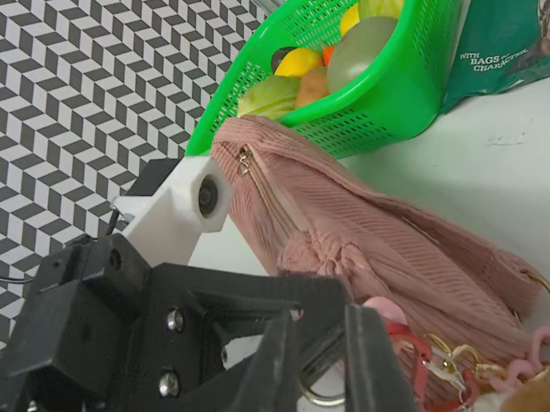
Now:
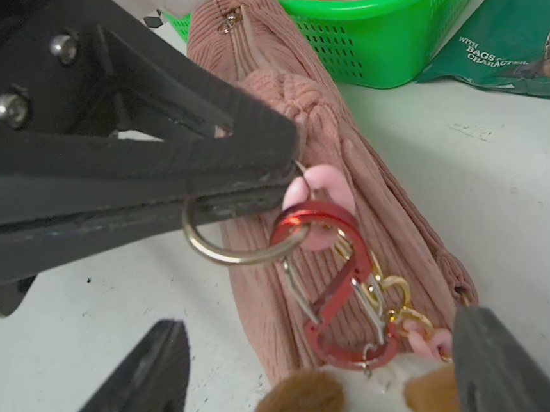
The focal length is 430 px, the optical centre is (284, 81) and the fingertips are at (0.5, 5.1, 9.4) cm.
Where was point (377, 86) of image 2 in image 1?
[409, 136]
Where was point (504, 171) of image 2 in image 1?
[549, 168]
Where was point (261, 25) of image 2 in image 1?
[271, 155]
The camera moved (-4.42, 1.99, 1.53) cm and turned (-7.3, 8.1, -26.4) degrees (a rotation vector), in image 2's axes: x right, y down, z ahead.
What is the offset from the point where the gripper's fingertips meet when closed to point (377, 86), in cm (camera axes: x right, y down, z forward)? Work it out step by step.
In image 1: (409, 136)
Lens distortion: small
With the camera's turn undone = (409, 136) rotated by (7.3, -8.1, 26.4) degrees = (322, 116)
Parallax in x = 322 − 377 = -55 px
Pixels from centre = 322 − 284 = 38 px
Depth = (focal length × move right − pixels from centre × move ahead) / parallax = (430 × (-4.42) − 38 × 1.53) / (-55) = (-1900.6 − 58.14) / (-55) = -1958.74 / (-55) = 35.6 cm
Right of the camera = (x − centre x) × depth / focal length = (377 − 284) × 35.6 / 430 = 7.7 cm
Down from the camera = (y − centre y) × depth / focal length = (86 − 81) × 35.6 / 430 = 0.4 cm
From the fingertips = (right, down, depth) − fingertips = (7.7, 0.4, 35.6) − (0.5, 5.1, 9.4) = (7.2, -4.7, 26.2) cm
Between the fingers? no
